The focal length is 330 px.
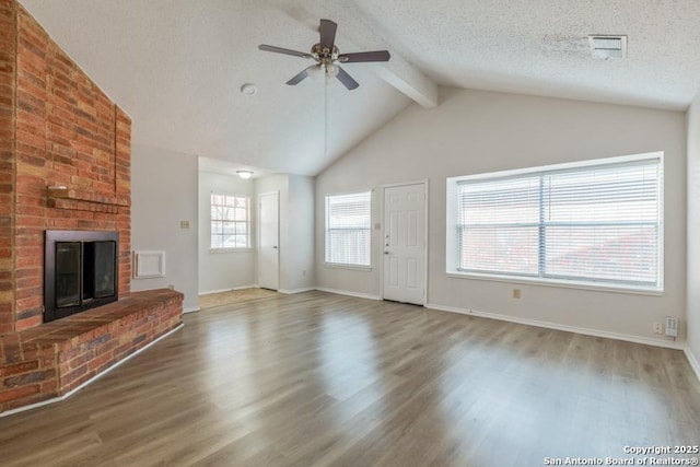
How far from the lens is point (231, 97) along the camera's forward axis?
4297 mm

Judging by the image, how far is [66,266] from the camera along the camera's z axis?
121 inches

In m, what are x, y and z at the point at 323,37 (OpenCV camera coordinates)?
(-0.23, -1.66, 2.80)

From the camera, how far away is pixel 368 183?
247 inches

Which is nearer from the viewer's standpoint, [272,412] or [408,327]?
[272,412]

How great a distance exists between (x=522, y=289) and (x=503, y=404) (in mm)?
2509

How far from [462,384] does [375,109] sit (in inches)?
174

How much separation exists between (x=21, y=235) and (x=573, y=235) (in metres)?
5.74

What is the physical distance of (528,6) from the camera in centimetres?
229

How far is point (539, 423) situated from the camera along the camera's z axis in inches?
83.7

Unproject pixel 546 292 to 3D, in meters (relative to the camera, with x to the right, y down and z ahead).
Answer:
(2.55, 0.77, 4.30)

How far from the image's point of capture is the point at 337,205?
271 inches

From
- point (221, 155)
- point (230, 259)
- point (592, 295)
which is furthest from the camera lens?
point (230, 259)

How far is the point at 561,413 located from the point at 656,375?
1.33m

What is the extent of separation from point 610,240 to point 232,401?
14.7 feet

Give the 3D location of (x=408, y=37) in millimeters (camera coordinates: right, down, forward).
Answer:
(630, -2107, 3561)

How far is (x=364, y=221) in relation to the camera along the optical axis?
21.0ft

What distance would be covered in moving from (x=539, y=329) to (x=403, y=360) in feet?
7.05

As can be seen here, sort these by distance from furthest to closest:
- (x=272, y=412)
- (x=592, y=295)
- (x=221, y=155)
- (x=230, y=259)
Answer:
(x=230, y=259) > (x=221, y=155) > (x=592, y=295) > (x=272, y=412)

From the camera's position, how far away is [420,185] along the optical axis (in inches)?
219

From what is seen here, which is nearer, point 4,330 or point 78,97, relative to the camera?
point 4,330

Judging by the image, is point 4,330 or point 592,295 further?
point 592,295

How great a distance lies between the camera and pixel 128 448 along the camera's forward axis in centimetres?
186
